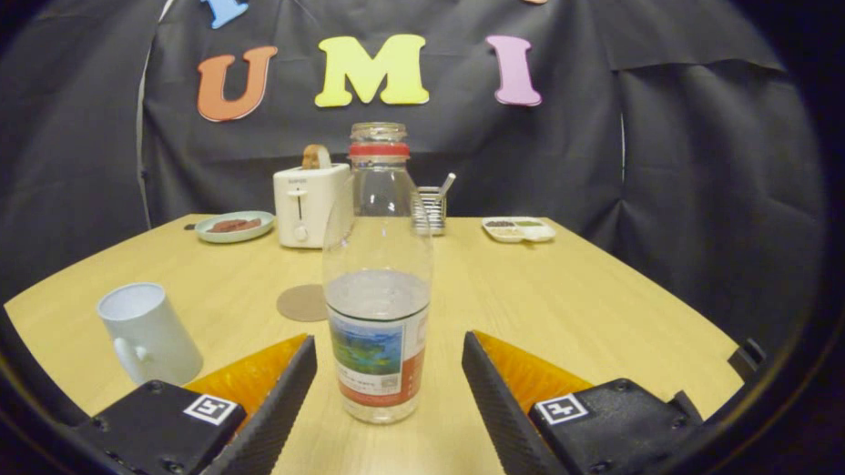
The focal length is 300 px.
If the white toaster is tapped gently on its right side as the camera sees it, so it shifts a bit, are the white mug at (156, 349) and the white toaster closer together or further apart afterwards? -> closer together
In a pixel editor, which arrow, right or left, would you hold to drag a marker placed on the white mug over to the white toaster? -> right
